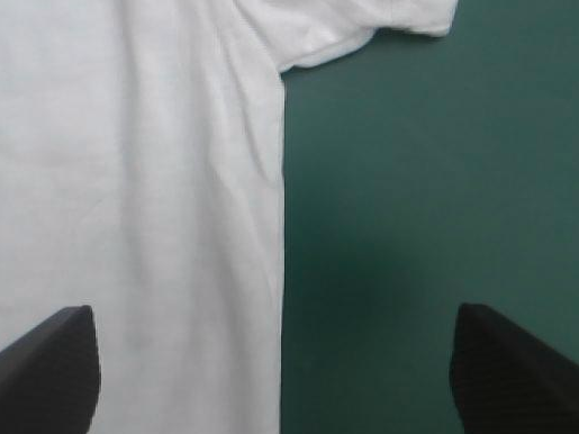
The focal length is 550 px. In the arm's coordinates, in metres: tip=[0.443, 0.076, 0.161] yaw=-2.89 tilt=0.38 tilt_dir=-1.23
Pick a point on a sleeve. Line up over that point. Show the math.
Sleeve: at (315, 8)
Where the gripper would land: (274, 294)
Error right in the image ≈ 0.011 m
Error up in the image ≈ 0.100 m
Image right, in the arm's axes = (cos(yaw), sin(yaw)) = (cos(-2.89), sin(-2.89)) = (-0.969, -0.249)
Image up, in the arm's axes = (-sin(yaw), cos(yaw)) = (0.249, -0.969)
Move = error right × image right + error up × image up = 0.011 × (-0.969, -0.249) + 0.100 × (0.249, -0.969) = (0.014, -0.100) m
New position = tip + move = (0.443, 0.076) + (0.014, -0.100) = (0.457, -0.024) m
Length of the move = √(0.014² + (-0.100)²) = 0.101 m
Lined up to begin with (within 0.02 m)? 0.101 ≥ 0.02, so no
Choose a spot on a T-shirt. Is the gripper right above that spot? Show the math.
T-shirt: at (95, 96)
Where the gripper would land: (274, 294)
Error right in the image ≈ -0.065 m
Error up in the image ≈ 0.068 m
Image right, in the arm's axes = (cos(yaw), sin(yaw)) = (cos(-2.89), sin(-2.89)) = (-0.969, -0.249)
Image up, in the arm's axes = (-sin(yaw), cos(yaw)) = (0.249, -0.969)
Move = error right × image right + error up × image up = -0.065 × (-0.969, -0.249) + 0.068 × (0.249, -0.969) = (0.080, -0.050) m
New position = tip + move = (0.443, 0.076) + (0.080, -0.050) = (0.523, 0.026) m
Length of the move = √(0.080² + (-0.050)²) = 0.094 m
Lined up (within 0.02 m)? 0.094 ≥ 0.02, so no
